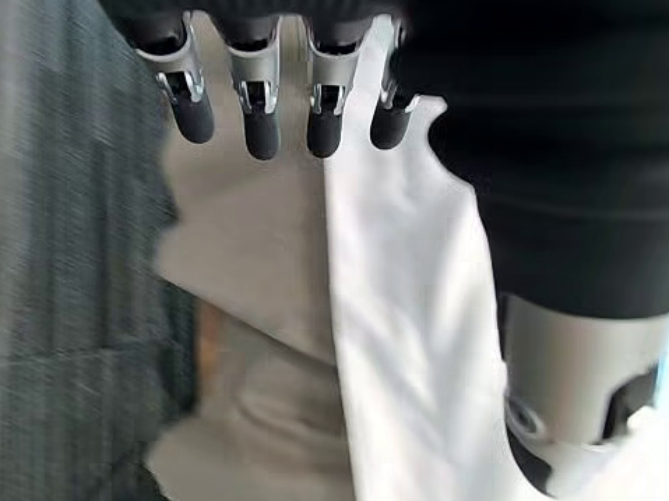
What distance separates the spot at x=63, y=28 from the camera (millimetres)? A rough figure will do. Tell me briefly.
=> Maybe 687 mm.
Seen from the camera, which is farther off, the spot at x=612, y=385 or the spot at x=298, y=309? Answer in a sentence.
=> The spot at x=298, y=309 is the farther one.
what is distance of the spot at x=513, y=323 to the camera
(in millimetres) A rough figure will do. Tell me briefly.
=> Roughly 72 mm from the viewpoint.
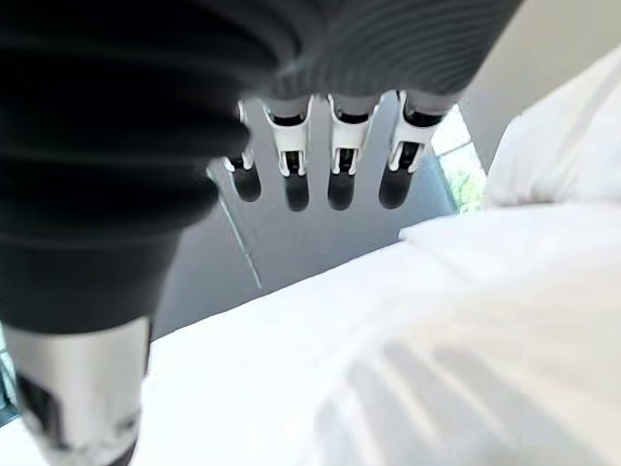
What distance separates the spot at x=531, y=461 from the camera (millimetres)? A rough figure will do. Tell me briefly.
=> Maybe 110 mm.
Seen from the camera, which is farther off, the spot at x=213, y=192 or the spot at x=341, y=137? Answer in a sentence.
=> The spot at x=341, y=137 is the farther one.
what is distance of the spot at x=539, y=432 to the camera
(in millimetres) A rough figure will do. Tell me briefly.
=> Roughly 118 mm from the viewpoint.
